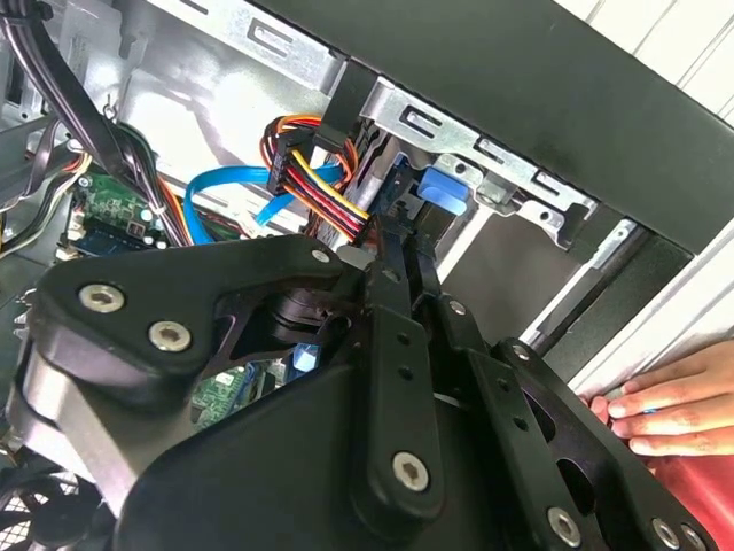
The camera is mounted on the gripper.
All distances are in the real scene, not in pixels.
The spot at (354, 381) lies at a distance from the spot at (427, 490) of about 2.7 centimetres.
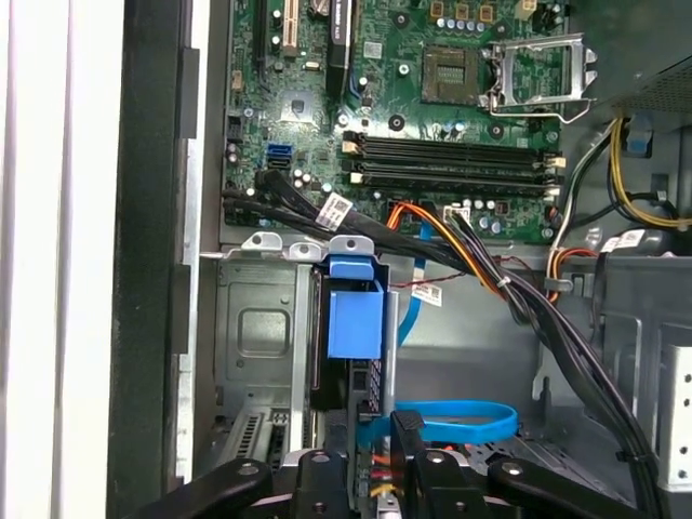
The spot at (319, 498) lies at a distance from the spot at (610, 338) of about 24.0 centimetres.
